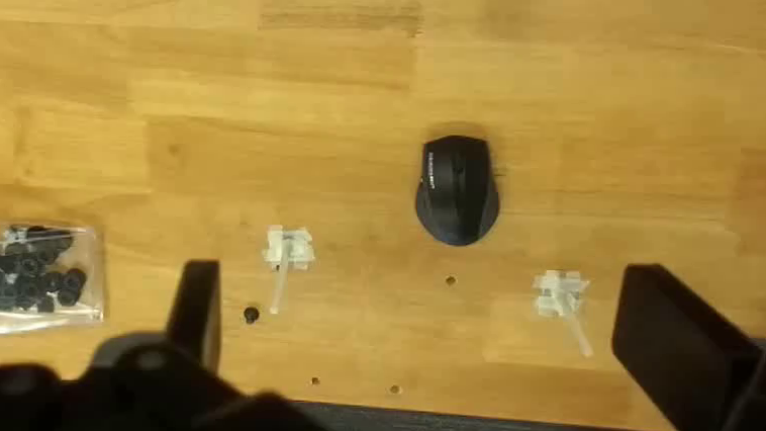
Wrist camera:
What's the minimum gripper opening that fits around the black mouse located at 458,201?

About 6.7 cm.

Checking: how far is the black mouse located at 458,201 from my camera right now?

About 64.2 cm.

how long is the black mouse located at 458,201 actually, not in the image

About 9.7 cm.

